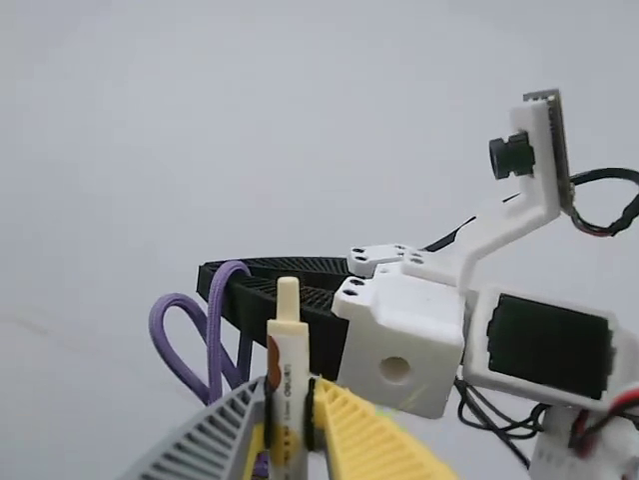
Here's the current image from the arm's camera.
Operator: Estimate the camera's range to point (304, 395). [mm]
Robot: roughly 121 millimetres
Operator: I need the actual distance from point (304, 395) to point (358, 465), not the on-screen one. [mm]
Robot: roughly 38 millimetres
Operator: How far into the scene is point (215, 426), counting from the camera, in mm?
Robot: roughly 97 millimetres
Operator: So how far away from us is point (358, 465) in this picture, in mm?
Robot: roughly 84 millimetres
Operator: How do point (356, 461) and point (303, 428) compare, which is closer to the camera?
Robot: point (356, 461)
